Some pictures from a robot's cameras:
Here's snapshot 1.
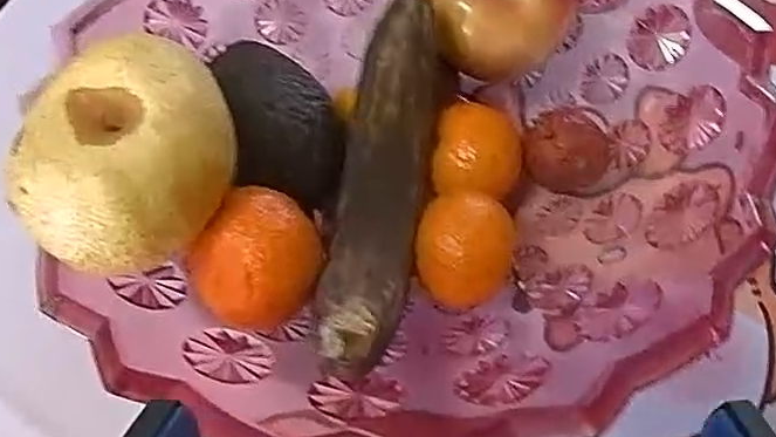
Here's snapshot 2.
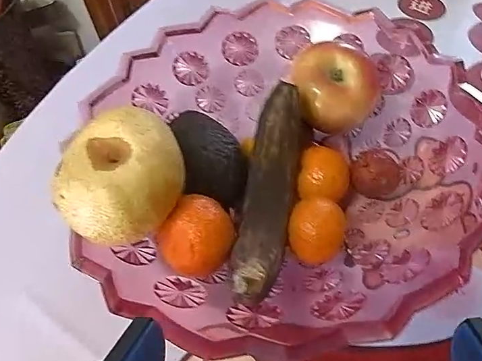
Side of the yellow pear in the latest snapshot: left.
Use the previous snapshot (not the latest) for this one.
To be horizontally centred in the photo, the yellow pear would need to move right.
